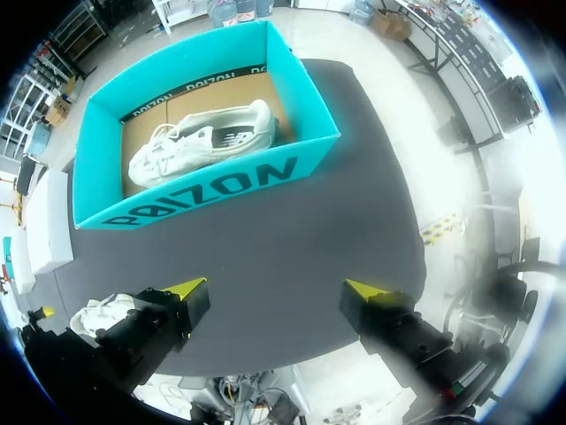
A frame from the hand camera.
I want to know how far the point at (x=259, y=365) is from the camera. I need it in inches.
12.1 in
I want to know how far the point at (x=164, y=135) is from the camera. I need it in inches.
9.4 in
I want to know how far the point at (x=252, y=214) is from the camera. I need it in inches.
13.0 in
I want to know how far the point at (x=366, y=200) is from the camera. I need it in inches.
13.4 in
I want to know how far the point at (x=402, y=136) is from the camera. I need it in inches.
47.3 in
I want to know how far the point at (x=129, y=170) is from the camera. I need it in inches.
10.5 in
